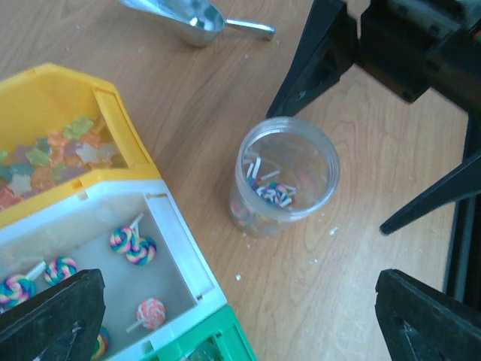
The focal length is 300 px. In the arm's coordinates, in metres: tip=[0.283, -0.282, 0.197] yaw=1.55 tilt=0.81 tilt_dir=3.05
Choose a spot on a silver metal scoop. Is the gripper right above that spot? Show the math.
Silver metal scoop: pixel (196, 20)
Where the gripper would land: (225, 293)
Offset right in the image ≈ -0.040 m
Offset up in the image ≈ 0.303 m
Image right, in the arm's axes = (cos(yaw), sin(yaw)) = (cos(1.55), sin(1.55)) = (0.021, 1.000)
Image up, in the arm's axes = (-sin(yaw), cos(yaw)) = (-1.000, 0.021)
Move = offset right · image right + offset up · image up = -0.040 · (0.021, 1.000) + 0.303 · (-1.000, 0.021) = (-0.304, -0.034) m
Target = tip + move = (0.283, -0.282) + (-0.304, -0.034) = (-0.021, -0.316) m
Distance to move = √((-0.304)² + (-0.034)²) = 0.306 m
Lined up (within 0.02 m)? 0.306 ≥ 0.02, so no
